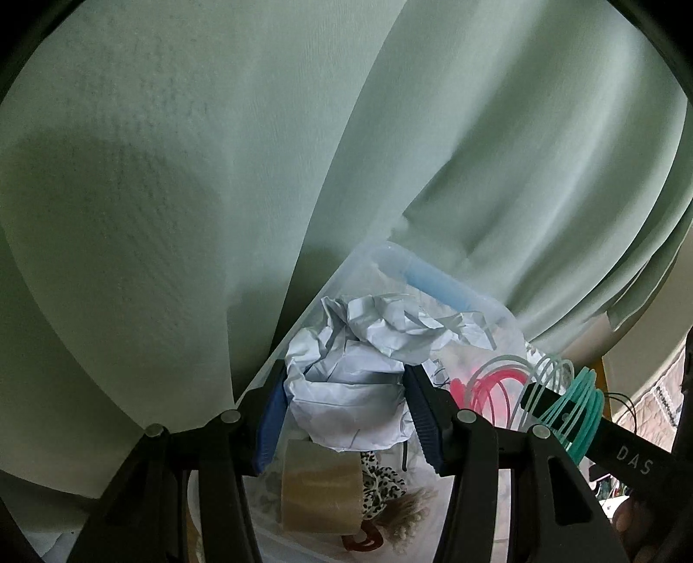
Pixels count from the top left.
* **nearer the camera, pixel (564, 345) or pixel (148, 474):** pixel (148, 474)
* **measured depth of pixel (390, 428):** 11.1 centimeters
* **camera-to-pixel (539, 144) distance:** 28.8 centimeters
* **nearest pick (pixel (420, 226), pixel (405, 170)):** pixel (405, 170)
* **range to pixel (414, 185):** 40.2 centimeters
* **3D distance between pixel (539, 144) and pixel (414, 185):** 23.5 centimeters
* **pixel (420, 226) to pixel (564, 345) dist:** 51.7 centimeters
